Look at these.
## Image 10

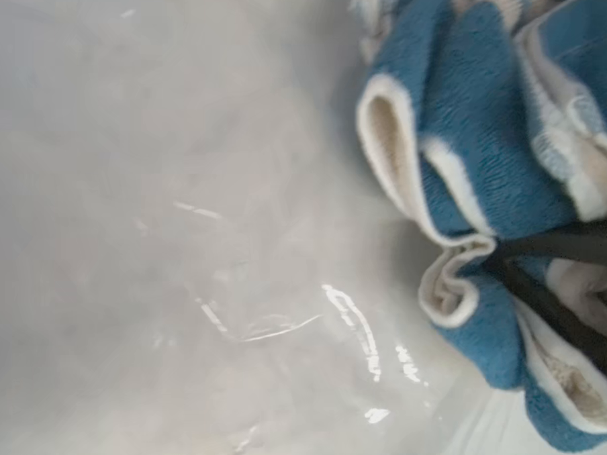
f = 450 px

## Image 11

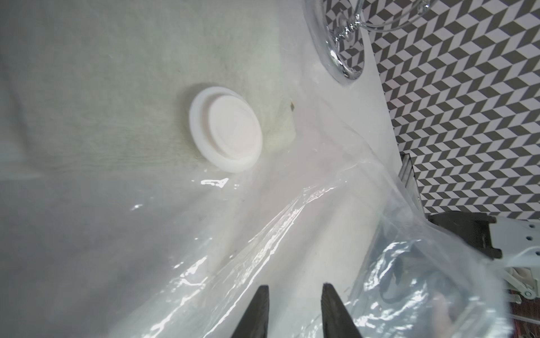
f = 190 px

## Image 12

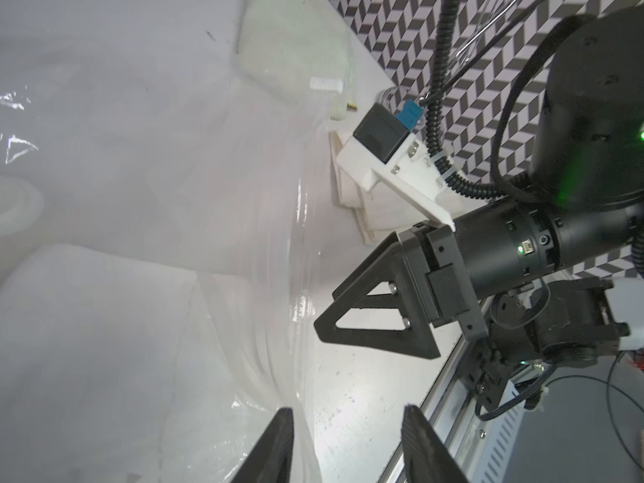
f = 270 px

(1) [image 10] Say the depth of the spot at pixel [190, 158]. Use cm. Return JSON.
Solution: {"estimate_cm": 15.4}
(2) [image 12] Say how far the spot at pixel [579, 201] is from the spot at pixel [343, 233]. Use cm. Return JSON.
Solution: {"estimate_cm": 24.8}
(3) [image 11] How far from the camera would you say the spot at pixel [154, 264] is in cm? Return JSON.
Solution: {"estimate_cm": 11.8}
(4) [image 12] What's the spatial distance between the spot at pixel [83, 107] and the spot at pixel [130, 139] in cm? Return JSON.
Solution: {"estimate_cm": 5.1}
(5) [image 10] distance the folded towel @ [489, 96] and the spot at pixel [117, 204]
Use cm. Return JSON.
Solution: {"estimate_cm": 12.8}
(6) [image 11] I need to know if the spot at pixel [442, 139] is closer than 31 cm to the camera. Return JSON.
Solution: {"estimate": false}
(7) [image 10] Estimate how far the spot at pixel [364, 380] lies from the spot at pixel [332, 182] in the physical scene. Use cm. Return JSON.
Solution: {"estimate_cm": 8.5}
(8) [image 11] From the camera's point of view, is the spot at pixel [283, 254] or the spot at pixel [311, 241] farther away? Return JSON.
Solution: {"estimate": "spot at pixel [311, 241]"}
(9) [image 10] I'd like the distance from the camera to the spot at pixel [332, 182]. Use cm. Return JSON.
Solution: {"estimate_cm": 19.6}
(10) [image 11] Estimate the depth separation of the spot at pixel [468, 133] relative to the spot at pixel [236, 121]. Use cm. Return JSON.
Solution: {"estimate_cm": 36.2}
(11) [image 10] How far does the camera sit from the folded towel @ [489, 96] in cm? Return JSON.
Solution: {"estimate_cm": 16.8}
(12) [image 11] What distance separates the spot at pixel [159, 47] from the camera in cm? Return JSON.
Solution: {"estimate_cm": 10.8}
